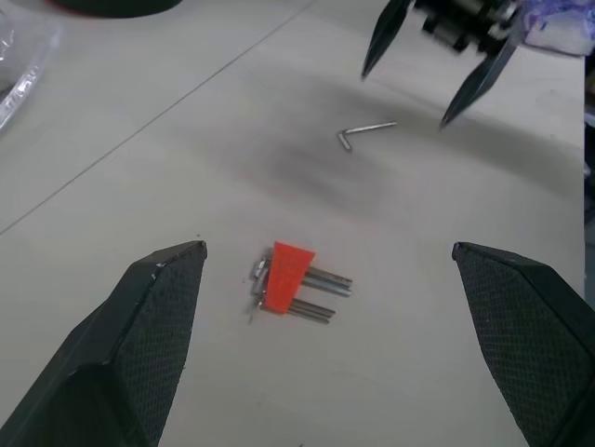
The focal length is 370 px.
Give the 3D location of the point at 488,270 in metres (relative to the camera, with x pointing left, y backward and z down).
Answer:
(-0.044, -0.085, 0.011)

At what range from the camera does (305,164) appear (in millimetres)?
316

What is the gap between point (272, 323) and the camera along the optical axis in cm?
22.7

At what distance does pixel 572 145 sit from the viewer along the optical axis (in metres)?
0.394

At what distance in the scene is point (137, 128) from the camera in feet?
1.049

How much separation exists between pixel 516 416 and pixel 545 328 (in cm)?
2.4

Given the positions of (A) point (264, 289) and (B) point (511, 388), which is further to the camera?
(A) point (264, 289)

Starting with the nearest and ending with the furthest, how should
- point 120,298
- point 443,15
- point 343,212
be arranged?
point 120,298, point 443,15, point 343,212

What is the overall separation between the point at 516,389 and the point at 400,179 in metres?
0.259

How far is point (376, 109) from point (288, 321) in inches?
9.69

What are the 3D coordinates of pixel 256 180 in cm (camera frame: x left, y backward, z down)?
(3.3, -29.7, -3.6)

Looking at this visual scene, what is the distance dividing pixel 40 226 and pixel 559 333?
0.290m

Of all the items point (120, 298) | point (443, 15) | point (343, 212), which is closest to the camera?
point (120, 298)

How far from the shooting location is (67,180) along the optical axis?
0.276 m

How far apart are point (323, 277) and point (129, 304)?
0.629 ft

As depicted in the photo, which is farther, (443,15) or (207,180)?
(207,180)

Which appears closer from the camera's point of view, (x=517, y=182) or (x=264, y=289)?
(x=264, y=289)

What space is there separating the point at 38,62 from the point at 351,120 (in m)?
0.309

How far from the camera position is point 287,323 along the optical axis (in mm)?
228

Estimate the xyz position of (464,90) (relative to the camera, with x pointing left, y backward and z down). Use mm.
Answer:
(-113, -247, -91)

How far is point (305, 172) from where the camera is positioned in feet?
1.015

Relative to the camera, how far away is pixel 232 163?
0.307 metres

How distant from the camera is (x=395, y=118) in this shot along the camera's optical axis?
14.53 inches
